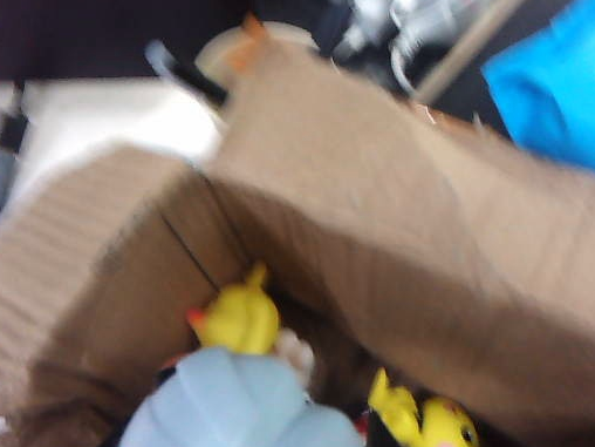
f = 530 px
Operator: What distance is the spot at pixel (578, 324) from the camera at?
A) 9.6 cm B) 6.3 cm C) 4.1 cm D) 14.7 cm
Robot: D
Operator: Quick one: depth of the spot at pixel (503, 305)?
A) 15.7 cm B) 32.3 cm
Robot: A
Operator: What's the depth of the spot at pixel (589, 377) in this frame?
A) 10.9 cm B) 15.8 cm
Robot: B
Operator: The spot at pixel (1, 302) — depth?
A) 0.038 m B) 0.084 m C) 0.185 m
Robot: C
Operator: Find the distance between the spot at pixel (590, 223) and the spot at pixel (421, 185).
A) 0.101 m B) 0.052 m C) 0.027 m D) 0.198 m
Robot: B
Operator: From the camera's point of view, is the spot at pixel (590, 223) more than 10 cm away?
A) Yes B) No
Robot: A
